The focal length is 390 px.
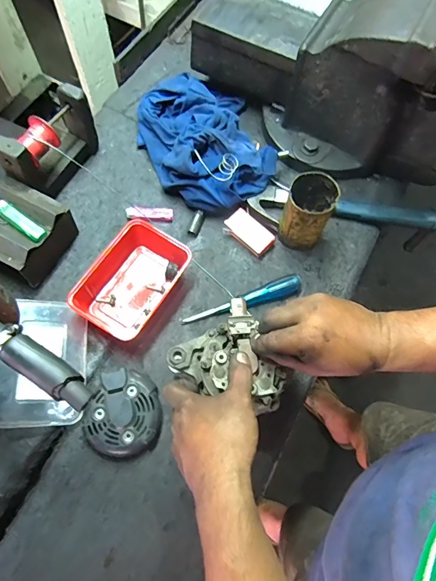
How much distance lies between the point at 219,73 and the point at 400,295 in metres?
1.190

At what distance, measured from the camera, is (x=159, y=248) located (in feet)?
2.088

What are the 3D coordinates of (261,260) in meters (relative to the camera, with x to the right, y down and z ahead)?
(0.074, -0.050, 0.659)

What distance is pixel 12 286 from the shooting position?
1.995 feet

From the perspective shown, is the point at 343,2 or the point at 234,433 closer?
the point at 234,433

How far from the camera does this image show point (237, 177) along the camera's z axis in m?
0.641

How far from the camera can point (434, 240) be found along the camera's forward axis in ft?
5.161

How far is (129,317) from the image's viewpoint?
60.8 cm

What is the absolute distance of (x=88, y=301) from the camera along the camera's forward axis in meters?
0.610

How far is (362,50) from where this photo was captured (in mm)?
525

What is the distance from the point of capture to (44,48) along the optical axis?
41.37 inches

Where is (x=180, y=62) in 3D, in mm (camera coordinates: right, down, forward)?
(-80, -483, 825)

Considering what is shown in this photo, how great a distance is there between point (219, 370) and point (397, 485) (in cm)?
20.8

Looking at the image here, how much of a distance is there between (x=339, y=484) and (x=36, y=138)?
4.039 ft

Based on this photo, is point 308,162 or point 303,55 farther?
point 308,162

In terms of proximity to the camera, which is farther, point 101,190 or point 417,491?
point 101,190

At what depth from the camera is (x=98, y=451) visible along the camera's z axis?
20.97 inches

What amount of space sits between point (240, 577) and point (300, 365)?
195mm

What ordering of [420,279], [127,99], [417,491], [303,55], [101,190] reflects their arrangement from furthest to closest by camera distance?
[420,279] > [127,99] > [101,190] > [303,55] > [417,491]

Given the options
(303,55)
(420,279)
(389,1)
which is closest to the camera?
(389,1)

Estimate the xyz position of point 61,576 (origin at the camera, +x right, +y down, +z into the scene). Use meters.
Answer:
(-0.197, 0.360, 0.493)

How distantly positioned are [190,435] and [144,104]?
596mm

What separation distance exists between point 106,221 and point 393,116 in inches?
19.74
